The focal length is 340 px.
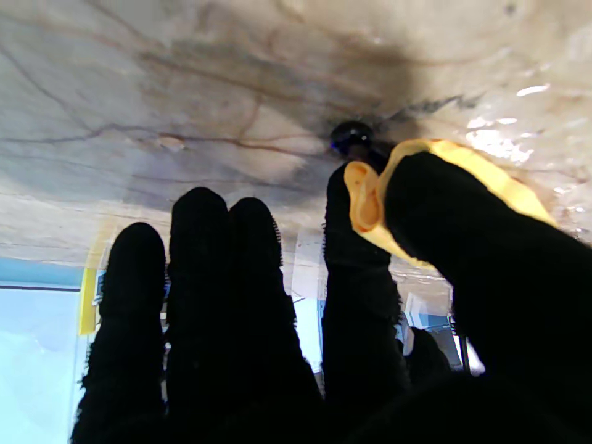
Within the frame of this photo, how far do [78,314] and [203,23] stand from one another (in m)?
0.35

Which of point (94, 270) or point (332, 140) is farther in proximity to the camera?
point (94, 270)

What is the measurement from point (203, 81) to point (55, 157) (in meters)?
0.07

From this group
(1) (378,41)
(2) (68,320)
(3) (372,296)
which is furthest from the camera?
(2) (68,320)

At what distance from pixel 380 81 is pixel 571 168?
77 mm

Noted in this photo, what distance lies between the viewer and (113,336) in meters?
0.10

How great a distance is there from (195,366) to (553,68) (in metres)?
0.10

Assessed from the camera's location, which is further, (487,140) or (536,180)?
(536,180)

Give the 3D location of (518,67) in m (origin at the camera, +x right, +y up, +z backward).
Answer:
(0.044, 0.031, -0.070)

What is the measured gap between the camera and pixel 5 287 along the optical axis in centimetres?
28.1

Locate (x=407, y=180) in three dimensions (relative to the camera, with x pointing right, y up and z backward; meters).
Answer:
(0.027, 0.010, -0.083)

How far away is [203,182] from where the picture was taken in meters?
0.12

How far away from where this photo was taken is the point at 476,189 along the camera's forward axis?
77mm

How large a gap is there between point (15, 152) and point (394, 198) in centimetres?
11.9

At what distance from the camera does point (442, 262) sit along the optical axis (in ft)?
0.24

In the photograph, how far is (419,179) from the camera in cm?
8.2

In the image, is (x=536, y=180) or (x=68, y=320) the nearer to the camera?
(x=536, y=180)

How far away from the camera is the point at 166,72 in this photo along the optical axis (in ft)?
0.23

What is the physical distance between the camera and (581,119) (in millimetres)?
86

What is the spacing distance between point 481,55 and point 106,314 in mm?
117

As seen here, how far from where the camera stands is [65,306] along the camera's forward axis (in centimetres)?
31.1

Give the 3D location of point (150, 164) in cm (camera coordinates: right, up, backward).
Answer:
(-4.9, 1.9, -11.1)

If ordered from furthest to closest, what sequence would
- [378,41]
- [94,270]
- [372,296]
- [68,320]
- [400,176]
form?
[94,270] → [68,320] → [372,296] → [400,176] → [378,41]
